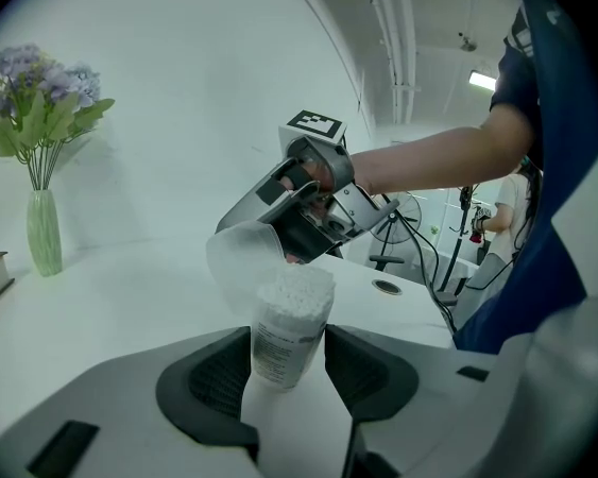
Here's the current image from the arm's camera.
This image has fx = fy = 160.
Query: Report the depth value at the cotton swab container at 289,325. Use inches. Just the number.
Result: 2.8
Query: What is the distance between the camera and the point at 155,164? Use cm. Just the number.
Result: 28.6
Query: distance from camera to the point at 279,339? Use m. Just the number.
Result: 0.073
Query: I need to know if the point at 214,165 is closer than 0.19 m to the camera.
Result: no
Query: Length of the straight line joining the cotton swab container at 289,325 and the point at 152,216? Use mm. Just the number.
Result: 441
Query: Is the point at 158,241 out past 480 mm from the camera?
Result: no
